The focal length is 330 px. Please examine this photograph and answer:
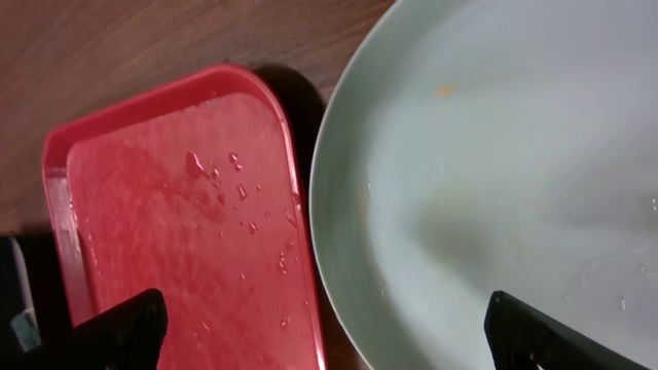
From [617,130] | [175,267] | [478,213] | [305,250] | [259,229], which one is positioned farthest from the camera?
[175,267]

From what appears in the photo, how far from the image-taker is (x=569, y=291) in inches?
4.76

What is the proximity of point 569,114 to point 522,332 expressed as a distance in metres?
0.077

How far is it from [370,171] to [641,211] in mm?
93

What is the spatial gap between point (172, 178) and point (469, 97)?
20.0cm

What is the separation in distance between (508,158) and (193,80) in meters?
0.171

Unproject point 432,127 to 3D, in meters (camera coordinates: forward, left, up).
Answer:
(0.134, -0.043, 0.022)

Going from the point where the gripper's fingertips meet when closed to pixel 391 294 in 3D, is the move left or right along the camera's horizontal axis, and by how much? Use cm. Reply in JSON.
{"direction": "right", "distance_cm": 3.0}

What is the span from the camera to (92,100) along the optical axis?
0.287 m

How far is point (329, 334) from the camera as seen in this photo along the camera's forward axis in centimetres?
17.9

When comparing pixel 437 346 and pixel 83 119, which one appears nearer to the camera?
pixel 437 346

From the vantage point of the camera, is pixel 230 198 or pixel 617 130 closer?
pixel 617 130

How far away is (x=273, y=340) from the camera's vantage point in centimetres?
20.5

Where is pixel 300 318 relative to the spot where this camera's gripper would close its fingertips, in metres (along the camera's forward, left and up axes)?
(0.097, 0.014, -0.043)

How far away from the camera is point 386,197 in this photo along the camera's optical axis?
146 mm

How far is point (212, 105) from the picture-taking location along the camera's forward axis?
20.7cm

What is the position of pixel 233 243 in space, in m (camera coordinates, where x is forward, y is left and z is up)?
(0.212, 0.059, -0.038)

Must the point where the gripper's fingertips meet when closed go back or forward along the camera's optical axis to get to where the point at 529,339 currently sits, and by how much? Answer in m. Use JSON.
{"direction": "back", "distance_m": 0.020}

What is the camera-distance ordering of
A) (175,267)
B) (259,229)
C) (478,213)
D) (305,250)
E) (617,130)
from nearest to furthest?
1. (617,130)
2. (478,213)
3. (305,250)
4. (259,229)
5. (175,267)

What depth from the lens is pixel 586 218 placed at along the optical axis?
0.115 metres

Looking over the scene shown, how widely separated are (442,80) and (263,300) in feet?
0.522

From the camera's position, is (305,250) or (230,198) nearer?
(305,250)

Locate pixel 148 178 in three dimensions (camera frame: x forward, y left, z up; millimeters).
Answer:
(252, 135, 4)

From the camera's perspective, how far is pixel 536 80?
4.53 inches

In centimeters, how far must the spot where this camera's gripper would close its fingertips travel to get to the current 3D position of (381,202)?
6.4

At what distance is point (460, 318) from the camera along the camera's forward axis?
141 mm
